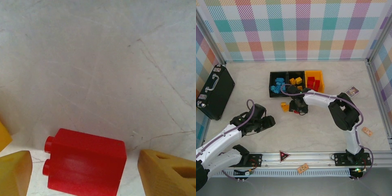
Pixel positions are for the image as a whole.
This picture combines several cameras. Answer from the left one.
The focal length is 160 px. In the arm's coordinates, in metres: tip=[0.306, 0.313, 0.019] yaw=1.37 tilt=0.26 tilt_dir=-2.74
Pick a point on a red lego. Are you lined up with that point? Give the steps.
Red lego: pixel (85, 163)
Spot straight below the gripper: (84, 159)
Error right in the picture ≈ 0.002 m
Error up in the picture ≈ 0.005 m (as if seen from straight overhead; perspective puts the point's pixel below the landing spot)
Picture right, in the arm's axes = (cos(yaw), sin(yaw)) = (cos(1.37), sin(1.37)) = (0.199, 0.980)
Picture up, in the arm's axes = (-sin(yaw), cos(yaw)) = (-0.980, 0.199)
Move = error right · picture right + error up · picture up = 0.002 · (0.199, 0.980) + 0.005 · (-0.980, 0.199) = (-0.005, 0.003) m
Goal = tip + move = (0.306, 0.313) + (-0.005, 0.003) = (0.301, 0.316) m
Length of the move = √((-0.005)² + 0.003²) = 0.006 m
Lined up (within 0.02 m)? 0.006 < 0.02, so yes
